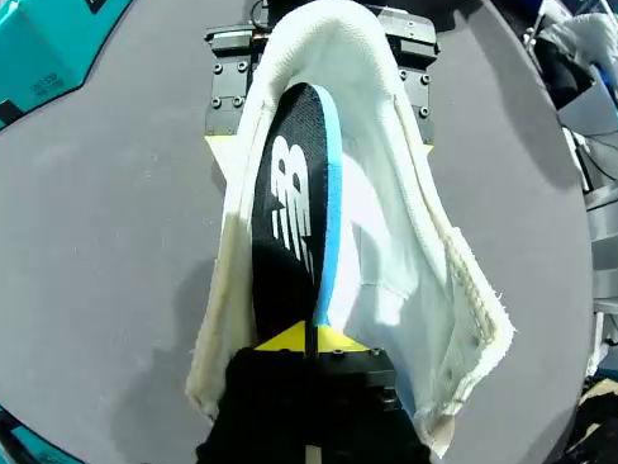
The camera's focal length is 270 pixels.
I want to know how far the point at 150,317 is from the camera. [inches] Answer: Estimated at 6.2 in.
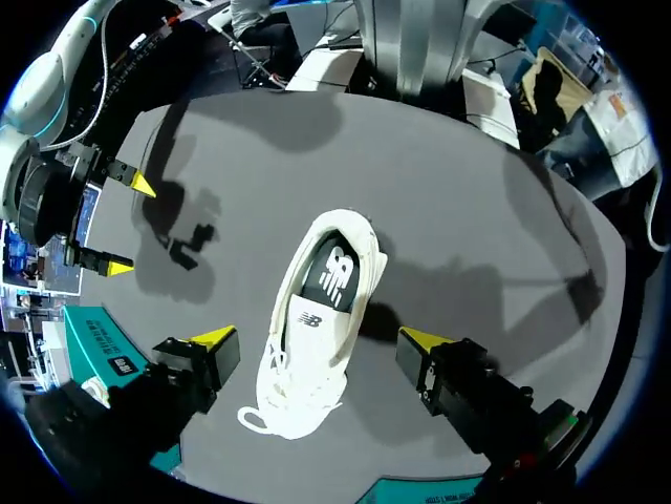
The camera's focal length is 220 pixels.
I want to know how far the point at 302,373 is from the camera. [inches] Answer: Estimated at 7.4 in.
